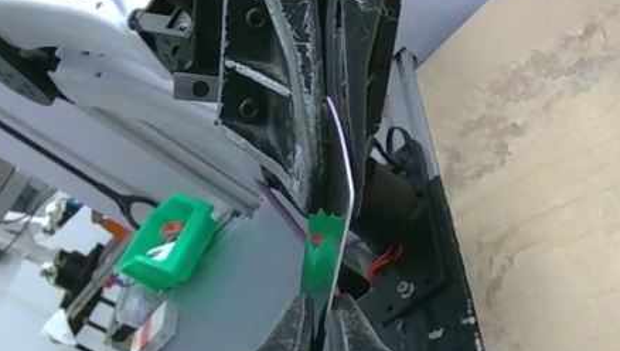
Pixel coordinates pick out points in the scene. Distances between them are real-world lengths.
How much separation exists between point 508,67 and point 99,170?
74.1cm

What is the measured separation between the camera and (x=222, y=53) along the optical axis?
211 mm

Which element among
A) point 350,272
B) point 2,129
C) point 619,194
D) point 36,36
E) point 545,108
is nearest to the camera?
point 619,194

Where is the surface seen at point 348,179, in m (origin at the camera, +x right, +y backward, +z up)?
(0.010, -0.153, -0.001)

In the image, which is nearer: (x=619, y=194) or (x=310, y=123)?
(x=310, y=123)

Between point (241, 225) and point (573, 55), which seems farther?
point (241, 225)

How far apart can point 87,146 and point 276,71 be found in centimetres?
89.6

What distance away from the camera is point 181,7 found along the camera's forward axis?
32.5 cm

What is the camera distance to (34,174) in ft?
3.540

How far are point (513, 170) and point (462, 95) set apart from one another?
147 millimetres

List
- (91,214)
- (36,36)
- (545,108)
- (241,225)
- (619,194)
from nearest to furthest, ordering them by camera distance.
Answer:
(619,194), (36,36), (545,108), (241,225), (91,214)

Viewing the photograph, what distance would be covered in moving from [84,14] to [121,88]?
0.330ft

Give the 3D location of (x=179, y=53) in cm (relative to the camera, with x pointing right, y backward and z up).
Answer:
(-7.2, -35.1, 6.7)

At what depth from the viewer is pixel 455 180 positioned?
535mm

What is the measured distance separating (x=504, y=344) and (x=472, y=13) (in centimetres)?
46.7

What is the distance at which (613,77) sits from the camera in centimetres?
44.6

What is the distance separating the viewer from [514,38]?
0.586m

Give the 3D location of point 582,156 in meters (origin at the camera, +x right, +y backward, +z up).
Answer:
(0.190, -0.426, 0.013)

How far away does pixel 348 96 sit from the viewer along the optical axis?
0.163 metres

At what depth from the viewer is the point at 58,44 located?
1.492 feet

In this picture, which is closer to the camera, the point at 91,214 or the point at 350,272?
the point at 350,272

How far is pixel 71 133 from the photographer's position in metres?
1.016

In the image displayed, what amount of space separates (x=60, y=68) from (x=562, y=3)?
0.430m
